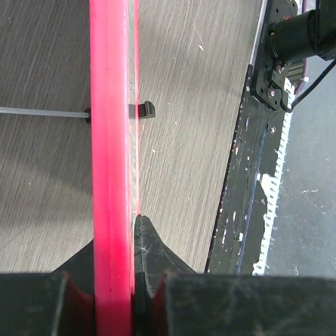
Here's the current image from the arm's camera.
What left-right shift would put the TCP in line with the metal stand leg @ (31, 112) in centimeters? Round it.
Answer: left 8
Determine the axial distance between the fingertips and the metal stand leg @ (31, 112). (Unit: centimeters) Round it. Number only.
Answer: 15
